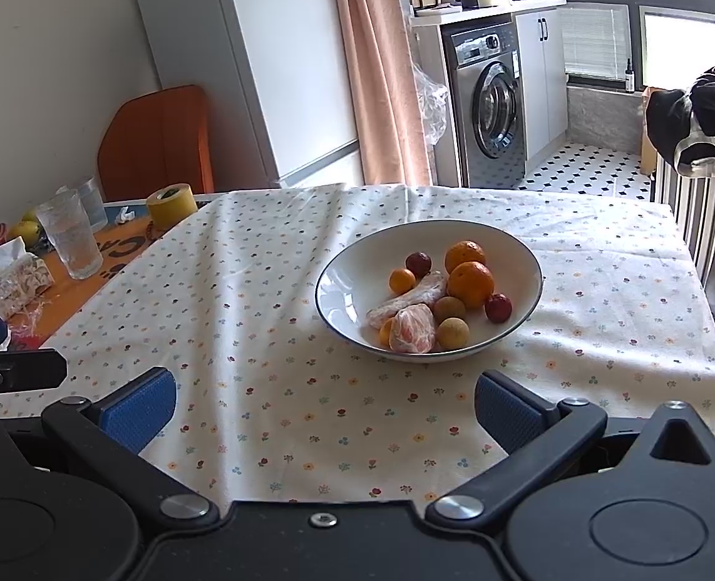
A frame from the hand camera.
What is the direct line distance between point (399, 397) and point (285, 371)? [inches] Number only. 4.2
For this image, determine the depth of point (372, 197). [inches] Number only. 26.4
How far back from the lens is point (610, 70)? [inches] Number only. 91.5
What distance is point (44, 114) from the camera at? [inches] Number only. 44.7
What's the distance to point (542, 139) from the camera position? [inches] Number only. 93.0
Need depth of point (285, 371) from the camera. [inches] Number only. 15.9
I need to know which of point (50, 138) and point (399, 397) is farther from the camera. point (50, 138)
